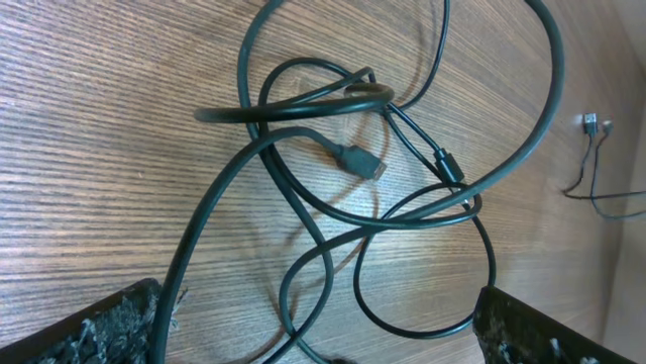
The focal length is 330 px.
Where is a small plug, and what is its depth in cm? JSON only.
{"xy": [357, 162], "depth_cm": 19.1}
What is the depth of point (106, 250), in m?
0.123
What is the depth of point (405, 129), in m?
0.224
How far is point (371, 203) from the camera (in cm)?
21.1
